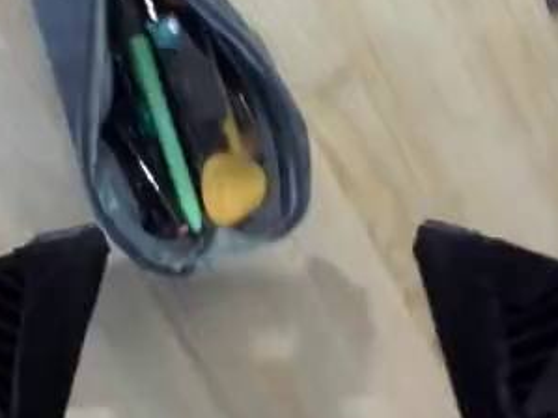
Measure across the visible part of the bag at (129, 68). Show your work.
Actual size: about 10.0 cm
Endpoints: (60, 95), (245, 25)
Size in pixels = sqrt((245 - 60)^2 + (95 - 25)^2) = 198 px
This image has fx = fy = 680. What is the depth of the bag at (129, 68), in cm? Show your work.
Depth = focal length * actual size / size in pixels = 680 * 10.0 / 198 = 34.3 cm
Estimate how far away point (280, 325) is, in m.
0.42
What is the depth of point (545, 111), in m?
0.47
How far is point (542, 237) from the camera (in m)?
0.46
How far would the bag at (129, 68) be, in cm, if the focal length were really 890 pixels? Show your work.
Depth = focal length * actual size / size in pixels = 890 * 10.0 / 198 = 44.9 cm
